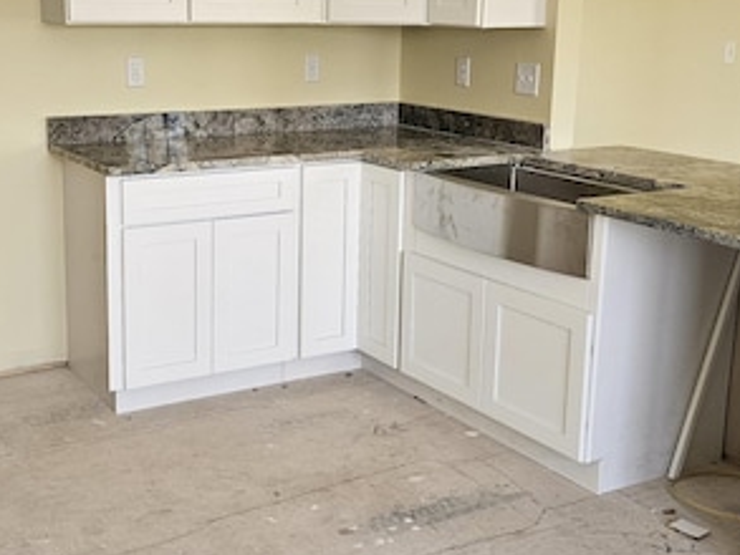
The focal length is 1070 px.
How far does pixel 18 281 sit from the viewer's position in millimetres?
3936

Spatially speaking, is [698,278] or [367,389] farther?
[367,389]

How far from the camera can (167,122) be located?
408 centimetres

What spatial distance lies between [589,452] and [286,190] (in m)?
1.38

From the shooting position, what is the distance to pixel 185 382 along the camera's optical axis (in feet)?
12.6

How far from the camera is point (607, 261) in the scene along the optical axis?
3065 millimetres

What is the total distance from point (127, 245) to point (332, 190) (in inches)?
31.4

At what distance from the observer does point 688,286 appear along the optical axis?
328cm

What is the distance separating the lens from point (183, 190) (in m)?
3.58

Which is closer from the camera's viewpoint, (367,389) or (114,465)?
(114,465)

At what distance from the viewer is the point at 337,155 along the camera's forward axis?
386 cm

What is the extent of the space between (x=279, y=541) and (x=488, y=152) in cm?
171

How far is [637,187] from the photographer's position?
343 cm

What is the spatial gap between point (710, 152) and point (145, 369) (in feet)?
10.4

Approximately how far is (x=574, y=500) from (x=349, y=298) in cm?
120

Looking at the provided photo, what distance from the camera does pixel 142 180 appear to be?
11.5 ft

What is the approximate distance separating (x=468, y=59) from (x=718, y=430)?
170 centimetres

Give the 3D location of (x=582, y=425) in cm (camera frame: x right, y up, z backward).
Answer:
(61, -43, -319)

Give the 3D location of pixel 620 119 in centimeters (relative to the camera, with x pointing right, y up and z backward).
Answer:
(117, 75, -513)

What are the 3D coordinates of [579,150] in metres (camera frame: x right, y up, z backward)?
(0.79, 0.48, -4.10)
